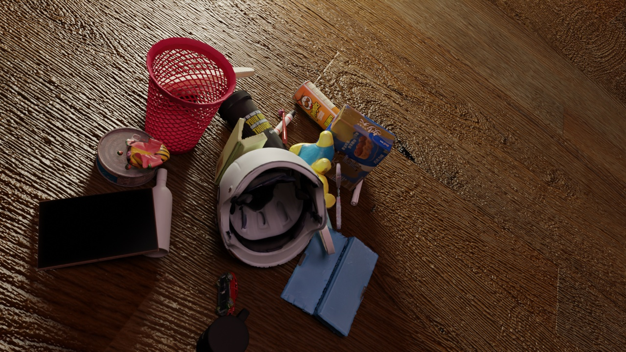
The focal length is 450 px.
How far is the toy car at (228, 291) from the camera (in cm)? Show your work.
Opposite edges: (228, 272), (226, 315)
Physical span ~ 8.9 cm
Span in pixels = sqrt((228 - 226)**2 + (315 - 272)**2) = 43 px
Distance = focal length * physical span / span in pixels = 450 * 8.9 / 43 = 93.1 cm
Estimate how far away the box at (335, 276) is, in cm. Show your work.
Opposite edges: (356, 237), (313, 315)
Physical span ~ 20.9 cm
Span in pixels = sqrt((356 - 313)**2 + (315 - 237)**2) = 89 px
Distance = focal length * physical span / span in pixels = 450 * 20.9 / 89 = 105.7 cm
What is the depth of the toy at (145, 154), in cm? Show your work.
Opposite edges: (126, 154), (169, 153)
Physical span ~ 9.2 cm
Span in pixels = sqrt((169 - 126)**2 + (154 - 153)**2) = 43 px
Distance = focal length * physical span / span in pixels = 450 * 9.2 / 43 = 96.3 cm
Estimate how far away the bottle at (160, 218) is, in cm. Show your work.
Opposite edges: (165, 169), (155, 258)
Physical span ~ 18.9 cm
Span in pixels = sqrt((165 - 155)**2 + (258 - 169)**2) = 90 px
Distance = focal length * physical span / span in pixels = 450 * 18.9 / 90 = 94.5 cm
